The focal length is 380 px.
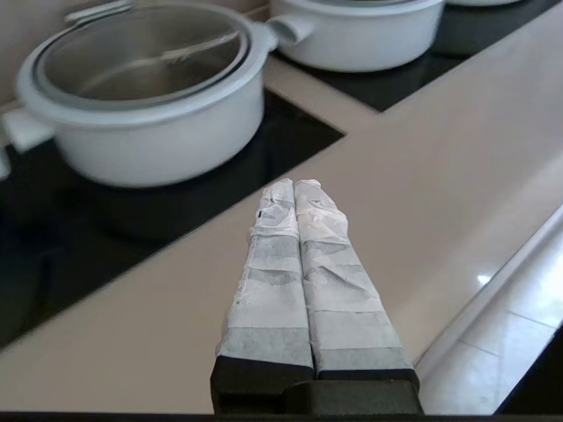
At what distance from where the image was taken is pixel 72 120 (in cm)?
41.8

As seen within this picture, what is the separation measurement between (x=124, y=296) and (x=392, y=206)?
337 millimetres

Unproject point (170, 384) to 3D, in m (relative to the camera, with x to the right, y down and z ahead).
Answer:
(-0.104, 0.162, 0.346)

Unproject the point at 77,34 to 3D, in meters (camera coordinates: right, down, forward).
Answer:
(-0.322, -0.280, 0.585)

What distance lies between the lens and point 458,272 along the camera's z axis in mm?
422

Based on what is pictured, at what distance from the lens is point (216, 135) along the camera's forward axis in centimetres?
49.1

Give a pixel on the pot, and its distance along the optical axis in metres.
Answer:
(160,137), 0.451 metres

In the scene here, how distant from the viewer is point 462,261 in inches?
17.04

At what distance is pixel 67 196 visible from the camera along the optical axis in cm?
50.2

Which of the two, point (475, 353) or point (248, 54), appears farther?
point (248, 54)

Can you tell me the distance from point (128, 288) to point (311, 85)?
462mm

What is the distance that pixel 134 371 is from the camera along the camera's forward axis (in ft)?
1.158

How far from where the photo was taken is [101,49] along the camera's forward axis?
2.019 ft

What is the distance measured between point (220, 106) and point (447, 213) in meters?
0.308

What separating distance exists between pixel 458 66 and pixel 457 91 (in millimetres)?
85

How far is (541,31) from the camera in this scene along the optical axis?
778mm

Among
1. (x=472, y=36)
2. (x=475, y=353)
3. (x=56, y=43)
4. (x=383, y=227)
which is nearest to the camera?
(x=475, y=353)

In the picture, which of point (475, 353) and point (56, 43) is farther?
point (56, 43)
